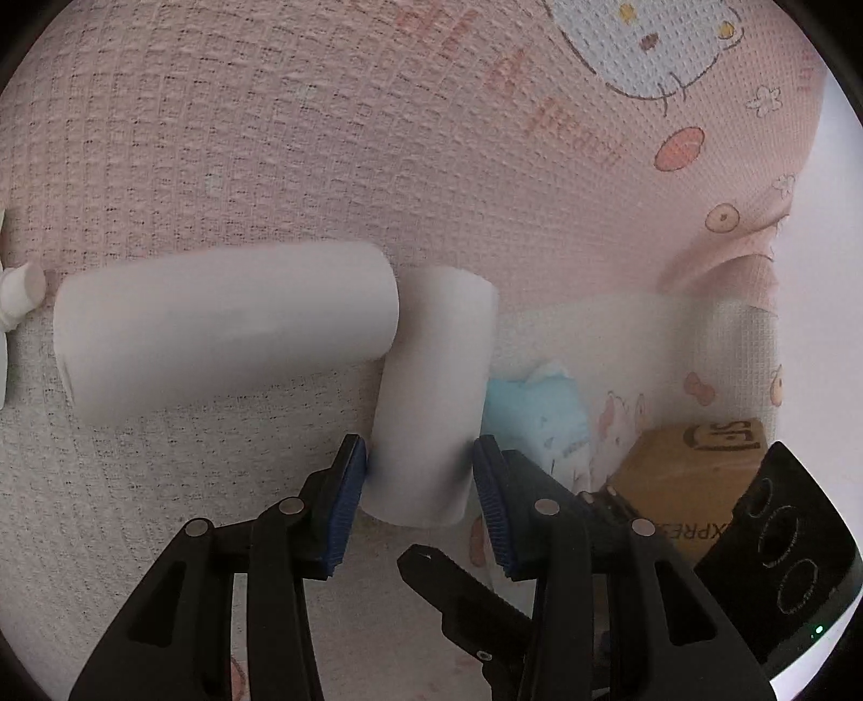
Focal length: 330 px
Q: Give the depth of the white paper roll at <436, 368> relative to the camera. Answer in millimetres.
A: 113mm.
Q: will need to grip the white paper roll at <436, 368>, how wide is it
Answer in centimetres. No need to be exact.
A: 4cm, roughly.
